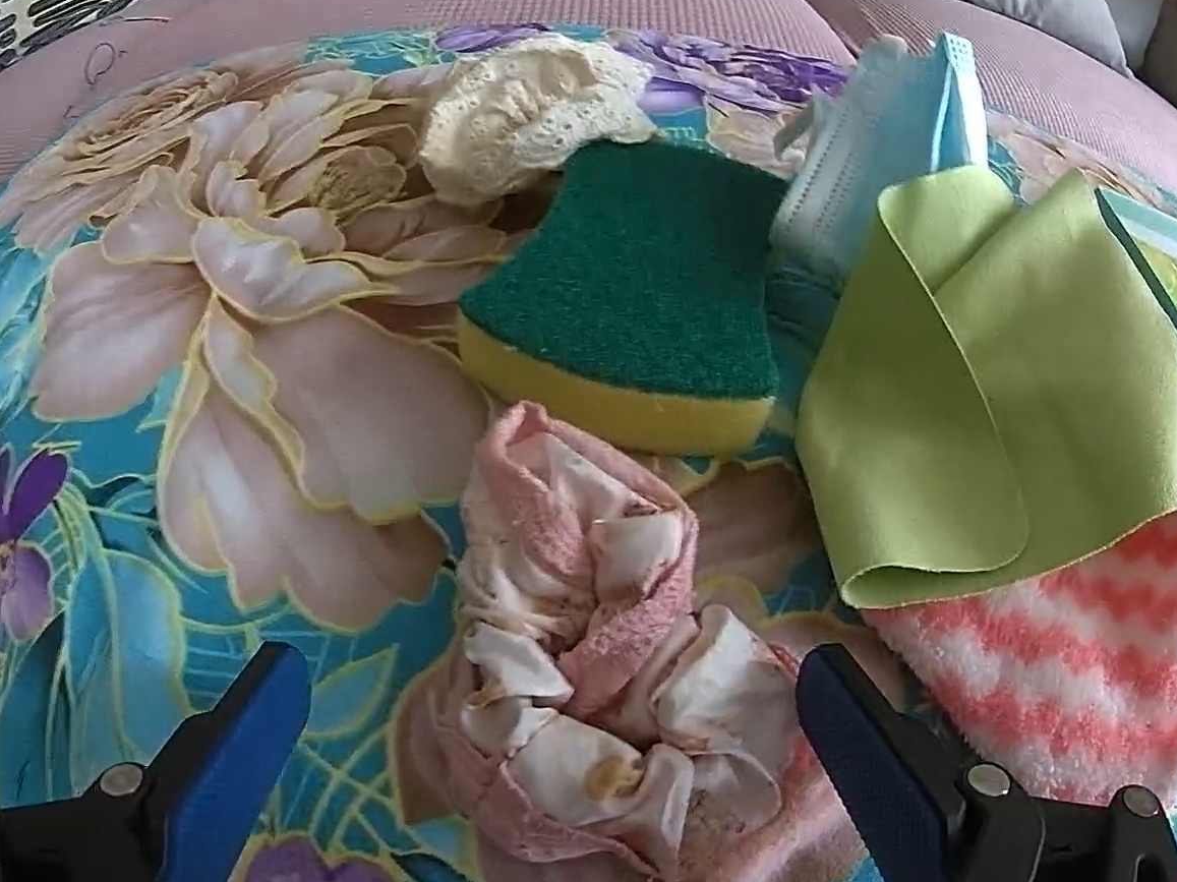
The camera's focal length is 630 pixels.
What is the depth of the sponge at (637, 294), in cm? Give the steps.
Physical span ≈ 6.6 cm
Edge pixels: (489, 275), (766, 312)
Apparent span = √((766 − 489)² + (312 − 275)²) = 279 px
Depth = focal length × physical span / apparent span = 630 × 6.6 / 279 = 14.9 cm
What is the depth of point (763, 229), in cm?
15.1
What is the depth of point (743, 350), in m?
0.131
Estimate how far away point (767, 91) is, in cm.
26.2
